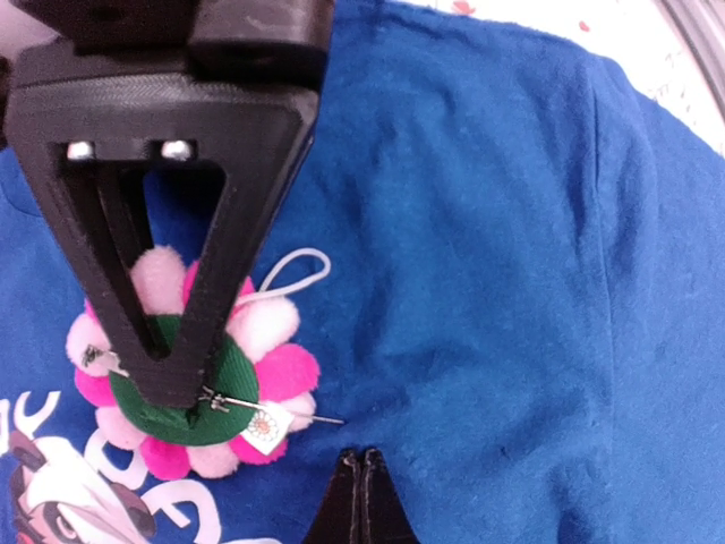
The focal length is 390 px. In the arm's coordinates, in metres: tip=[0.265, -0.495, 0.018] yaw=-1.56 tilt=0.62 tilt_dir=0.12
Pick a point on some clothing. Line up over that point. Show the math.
Clothing: at (512, 328)
Going straight down, the gripper lands at: (363, 451)
Gap right in the image: about 0.044 m
Gap up in the image: about 0.037 m
Image right, in the arm's axes = (cos(yaw), sin(yaw)) = (cos(-1.56), sin(-1.56)) = (0.011, -1.000)
Image up, in the arm's axes = (-sin(yaw), cos(yaw)) = (1.000, 0.011)
Move = gap right * image right + gap up * image up = 0.044 * (0.011, -1.000) + 0.037 * (1.000, 0.011) = (0.037, -0.044) m
Target = tip + move = (0.265, -0.495) + (0.037, -0.044) = (0.302, -0.539) m
Distance to move = sqrt(0.037^2 + (-0.044)^2) = 0.057 m
Lined up before the move (within 0.02 m)? 0.057 >= 0.02, so no
